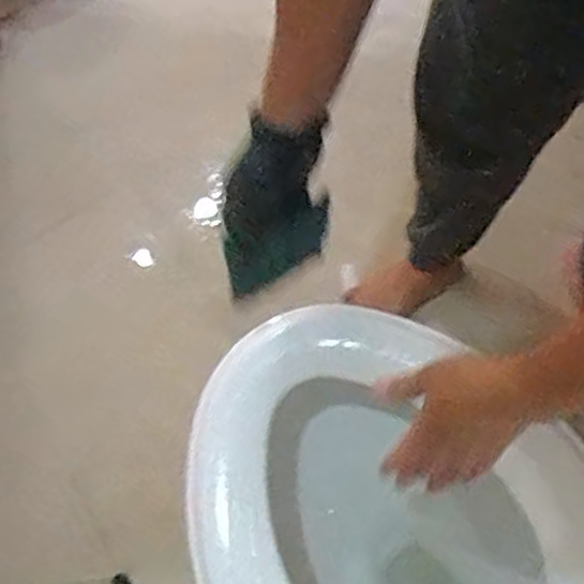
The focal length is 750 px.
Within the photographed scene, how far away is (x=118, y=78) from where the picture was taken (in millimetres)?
1363

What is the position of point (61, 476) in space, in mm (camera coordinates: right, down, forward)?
(-323, 256, 1095)

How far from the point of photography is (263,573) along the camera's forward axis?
2.183ft

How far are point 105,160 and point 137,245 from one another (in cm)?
16.8

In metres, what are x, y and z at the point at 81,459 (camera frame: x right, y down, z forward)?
(-0.304, 0.239, 1.127)

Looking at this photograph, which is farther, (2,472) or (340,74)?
(2,472)

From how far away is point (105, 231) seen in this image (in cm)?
130.1

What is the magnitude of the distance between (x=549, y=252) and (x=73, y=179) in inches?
31.99

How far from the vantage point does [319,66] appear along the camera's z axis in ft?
1.71

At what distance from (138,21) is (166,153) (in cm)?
26.1

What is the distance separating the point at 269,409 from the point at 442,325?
23.96 inches

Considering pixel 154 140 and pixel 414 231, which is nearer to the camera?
pixel 414 231

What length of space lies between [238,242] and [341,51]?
0.17 metres

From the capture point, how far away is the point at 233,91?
1.36 meters

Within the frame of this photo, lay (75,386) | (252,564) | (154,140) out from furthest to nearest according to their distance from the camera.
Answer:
(154,140) → (75,386) → (252,564)

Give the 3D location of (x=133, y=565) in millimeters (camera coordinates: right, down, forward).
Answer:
(-210, 361, 1045)

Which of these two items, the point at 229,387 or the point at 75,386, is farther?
the point at 75,386

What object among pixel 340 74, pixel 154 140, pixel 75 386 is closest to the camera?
pixel 340 74

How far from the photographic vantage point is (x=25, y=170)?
4.239 feet

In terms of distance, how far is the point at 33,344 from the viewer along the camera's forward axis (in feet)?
4.01

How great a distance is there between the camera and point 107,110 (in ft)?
4.44

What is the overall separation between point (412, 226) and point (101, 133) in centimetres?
65.3

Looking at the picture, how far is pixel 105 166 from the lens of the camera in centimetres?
133.1
